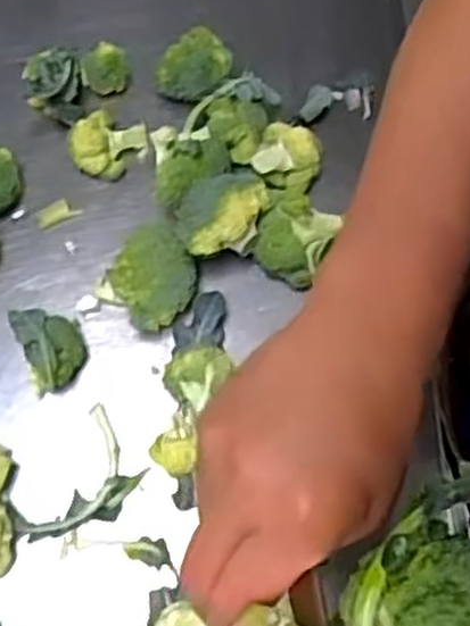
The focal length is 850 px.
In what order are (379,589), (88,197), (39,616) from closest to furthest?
1. (379,589)
2. (39,616)
3. (88,197)

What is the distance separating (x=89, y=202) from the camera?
674 mm

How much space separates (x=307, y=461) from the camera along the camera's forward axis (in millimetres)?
300

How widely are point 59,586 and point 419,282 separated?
0.382 meters

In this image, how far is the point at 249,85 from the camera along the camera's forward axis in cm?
66.1

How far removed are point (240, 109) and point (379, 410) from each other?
1.293 ft

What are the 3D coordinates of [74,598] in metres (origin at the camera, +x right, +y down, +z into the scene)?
(-0.108, 0.187, 0.607)

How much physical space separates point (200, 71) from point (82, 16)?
139 mm

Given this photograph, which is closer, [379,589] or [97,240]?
[379,589]

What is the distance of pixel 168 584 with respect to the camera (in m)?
0.606

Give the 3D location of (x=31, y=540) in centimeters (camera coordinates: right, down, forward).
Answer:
(-13.8, 15.0, 60.5)

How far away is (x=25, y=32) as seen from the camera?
71.6 cm

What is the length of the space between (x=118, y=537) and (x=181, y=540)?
4.3cm

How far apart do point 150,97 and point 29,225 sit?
0.148 meters

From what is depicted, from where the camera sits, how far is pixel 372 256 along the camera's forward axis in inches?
13.60

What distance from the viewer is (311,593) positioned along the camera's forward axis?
30.3 centimetres

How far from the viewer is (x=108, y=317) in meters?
0.648

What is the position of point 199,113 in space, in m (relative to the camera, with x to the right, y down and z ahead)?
(-0.028, -0.162, 0.673)

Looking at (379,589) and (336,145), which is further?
(336,145)

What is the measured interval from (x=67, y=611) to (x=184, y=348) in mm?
189

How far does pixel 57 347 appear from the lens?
0.609 metres

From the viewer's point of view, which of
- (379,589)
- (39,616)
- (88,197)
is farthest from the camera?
(88,197)
